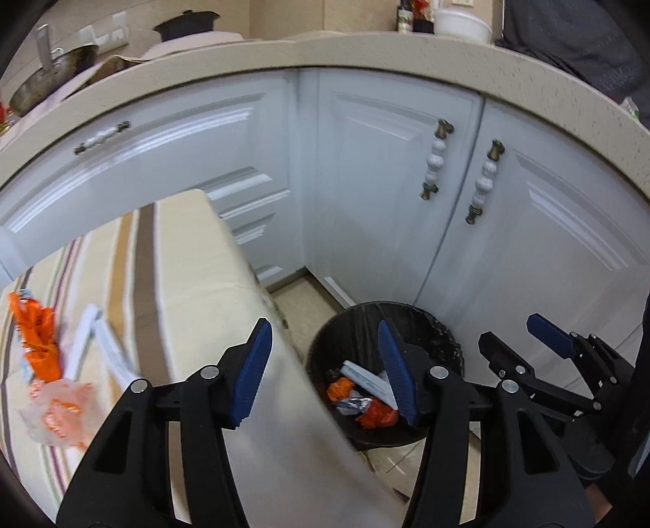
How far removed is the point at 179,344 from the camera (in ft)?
0.497

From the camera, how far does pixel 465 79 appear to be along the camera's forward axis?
19.1cm

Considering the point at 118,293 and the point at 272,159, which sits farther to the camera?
the point at 272,159

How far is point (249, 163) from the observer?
51.2 centimetres

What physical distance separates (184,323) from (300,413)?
0.355 feet

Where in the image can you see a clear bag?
(56, 410)

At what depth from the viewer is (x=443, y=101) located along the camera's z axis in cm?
24.8

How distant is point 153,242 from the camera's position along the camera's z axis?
23.1 centimetres

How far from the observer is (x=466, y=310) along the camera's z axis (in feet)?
1.232

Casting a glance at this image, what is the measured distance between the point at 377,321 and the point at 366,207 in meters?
0.220

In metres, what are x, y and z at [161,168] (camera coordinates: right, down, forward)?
(-0.318, -0.181, 0.382)

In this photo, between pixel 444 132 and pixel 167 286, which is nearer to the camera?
pixel 167 286

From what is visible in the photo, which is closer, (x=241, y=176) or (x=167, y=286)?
(x=167, y=286)

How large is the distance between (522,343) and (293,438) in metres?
0.373

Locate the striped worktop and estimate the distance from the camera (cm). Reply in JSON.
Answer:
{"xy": [183, 264], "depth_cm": 20.8}

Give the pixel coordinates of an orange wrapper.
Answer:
(39, 341)

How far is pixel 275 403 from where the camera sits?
0.130 meters

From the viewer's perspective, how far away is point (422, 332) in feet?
1.462

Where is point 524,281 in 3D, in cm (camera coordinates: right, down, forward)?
(27.1, 2.6, 26.3)
